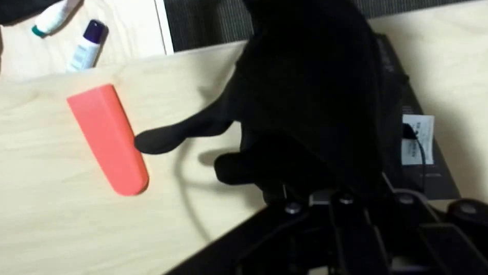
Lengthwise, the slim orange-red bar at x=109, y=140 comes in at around 11 cm.
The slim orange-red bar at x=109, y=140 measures 4 cm across.
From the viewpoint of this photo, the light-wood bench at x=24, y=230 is 41 cm away.
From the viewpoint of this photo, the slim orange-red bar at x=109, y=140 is 35 cm away.
